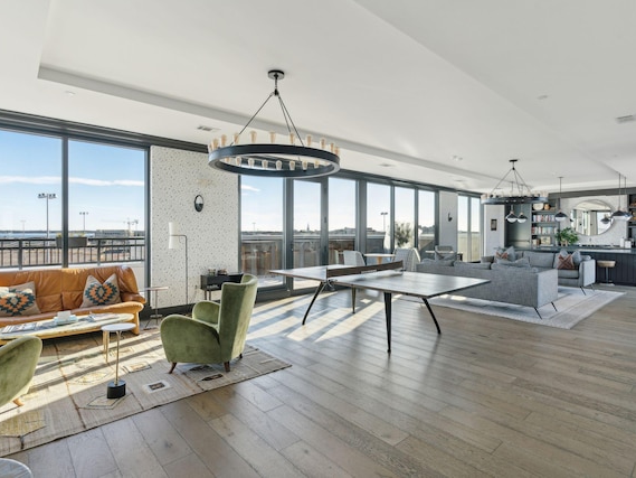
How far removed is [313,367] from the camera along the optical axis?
363 centimetres

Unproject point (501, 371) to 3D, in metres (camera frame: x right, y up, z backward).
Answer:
(1.74, -1.25, -3.50)

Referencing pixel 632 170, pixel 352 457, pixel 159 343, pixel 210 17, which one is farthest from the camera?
pixel 632 170

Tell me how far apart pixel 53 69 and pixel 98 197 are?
2.79 meters

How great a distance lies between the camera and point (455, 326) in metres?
5.09

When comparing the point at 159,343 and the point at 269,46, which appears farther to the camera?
the point at 159,343

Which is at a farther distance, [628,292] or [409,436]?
[628,292]

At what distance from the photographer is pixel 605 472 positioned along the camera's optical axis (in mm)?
2014

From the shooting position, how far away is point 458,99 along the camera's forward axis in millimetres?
4259

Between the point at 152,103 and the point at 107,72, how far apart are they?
62cm

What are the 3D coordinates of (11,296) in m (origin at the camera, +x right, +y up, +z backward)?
(-3.46, -0.64, -4.33)

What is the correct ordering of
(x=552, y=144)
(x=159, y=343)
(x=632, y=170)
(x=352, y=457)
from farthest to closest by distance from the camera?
(x=632, y=170), (x=552, y=144), (x=159, y=343), (x=352, y=457)

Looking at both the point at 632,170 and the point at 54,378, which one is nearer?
the point at 54,378

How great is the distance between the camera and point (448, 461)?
214 cm

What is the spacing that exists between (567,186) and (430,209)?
187 inches

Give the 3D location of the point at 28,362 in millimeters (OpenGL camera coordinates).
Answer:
(-2005, -852, -2652)

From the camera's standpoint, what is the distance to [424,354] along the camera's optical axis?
396 cm

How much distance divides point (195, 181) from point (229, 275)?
5.36 ft

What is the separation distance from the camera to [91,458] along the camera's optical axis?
2.25 metres

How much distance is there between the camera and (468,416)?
264cm

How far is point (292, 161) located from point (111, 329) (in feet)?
12.6

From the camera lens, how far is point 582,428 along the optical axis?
97.2 inches

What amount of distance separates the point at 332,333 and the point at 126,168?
14.7 ft
